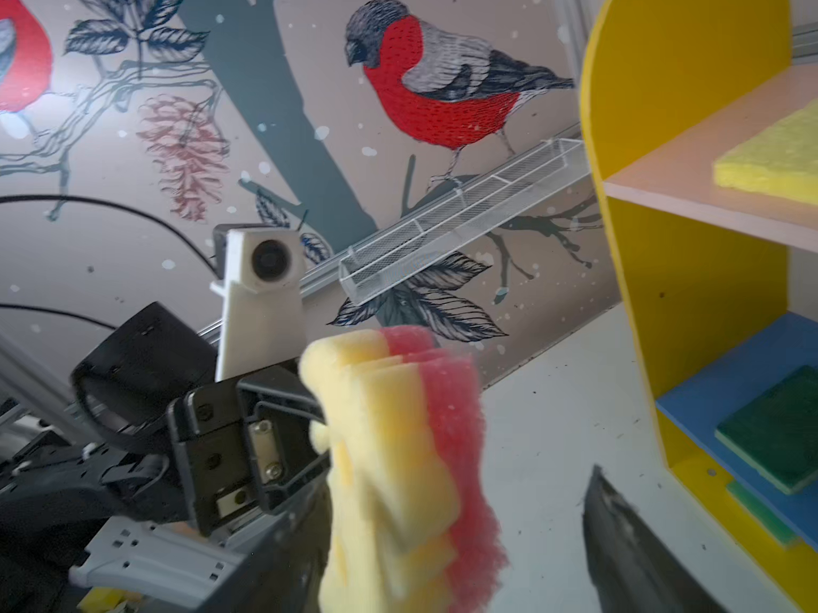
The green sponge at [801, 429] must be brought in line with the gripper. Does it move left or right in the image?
left
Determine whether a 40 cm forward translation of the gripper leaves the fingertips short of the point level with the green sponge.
nope
